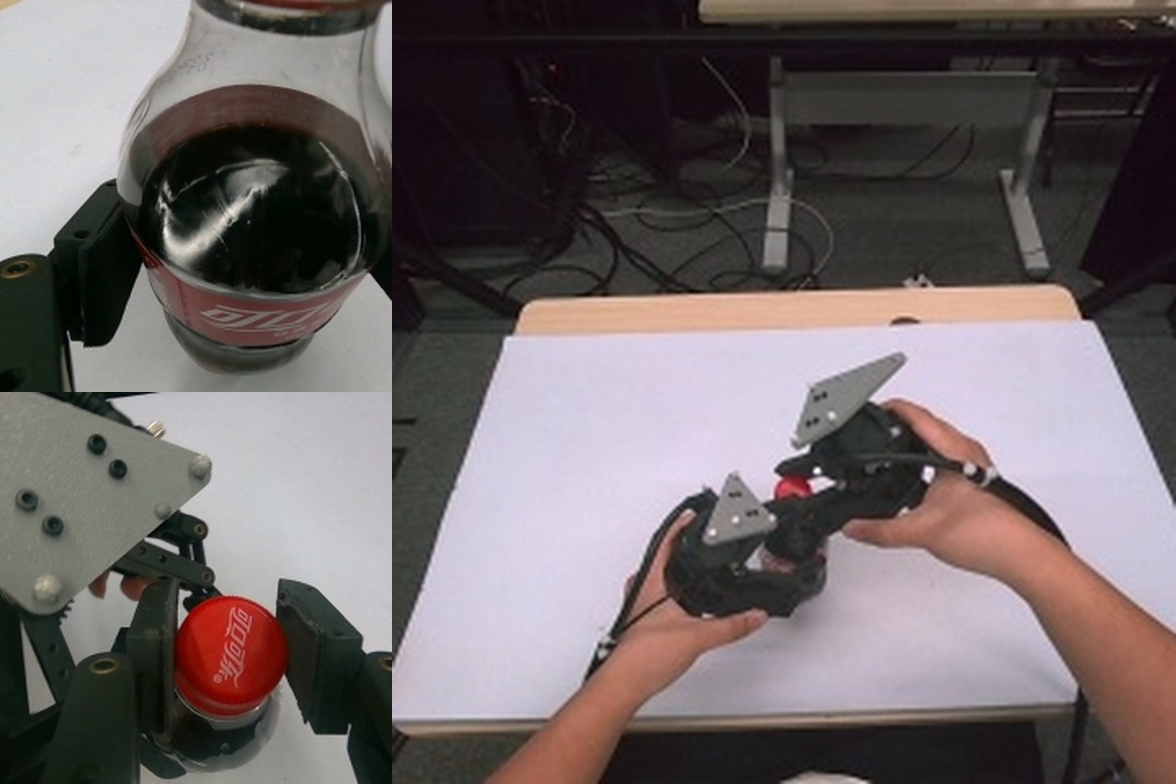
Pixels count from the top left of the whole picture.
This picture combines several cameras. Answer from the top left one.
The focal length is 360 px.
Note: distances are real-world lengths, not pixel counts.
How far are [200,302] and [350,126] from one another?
0.049 meters

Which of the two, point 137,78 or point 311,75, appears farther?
point 137,78

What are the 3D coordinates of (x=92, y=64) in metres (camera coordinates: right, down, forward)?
(-0.091, -0.116, 0.321)

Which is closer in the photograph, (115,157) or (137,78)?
(115,157)

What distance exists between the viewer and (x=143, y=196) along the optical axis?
78mm

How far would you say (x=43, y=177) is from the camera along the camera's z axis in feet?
0.822

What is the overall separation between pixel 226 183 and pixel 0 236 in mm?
201

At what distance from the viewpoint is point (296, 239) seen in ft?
0.226

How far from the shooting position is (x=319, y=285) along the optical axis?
7.0 centimetres

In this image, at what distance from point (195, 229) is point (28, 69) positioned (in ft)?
1.024

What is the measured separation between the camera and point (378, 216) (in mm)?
74

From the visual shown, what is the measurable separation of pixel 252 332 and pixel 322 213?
0.034 metres

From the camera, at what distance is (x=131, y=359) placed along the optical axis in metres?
0.179

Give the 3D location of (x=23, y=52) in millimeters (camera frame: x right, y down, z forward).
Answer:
(-157, -131, 337)

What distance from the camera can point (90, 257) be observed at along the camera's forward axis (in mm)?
74

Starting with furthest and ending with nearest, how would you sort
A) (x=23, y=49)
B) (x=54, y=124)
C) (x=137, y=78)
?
(x=23, y=49) > (x=137, y=78) > (x=54, y=124)

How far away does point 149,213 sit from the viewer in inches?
3.02

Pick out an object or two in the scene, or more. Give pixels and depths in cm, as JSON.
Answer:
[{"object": "cola bottle", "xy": [263, 221], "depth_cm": 6.9}]
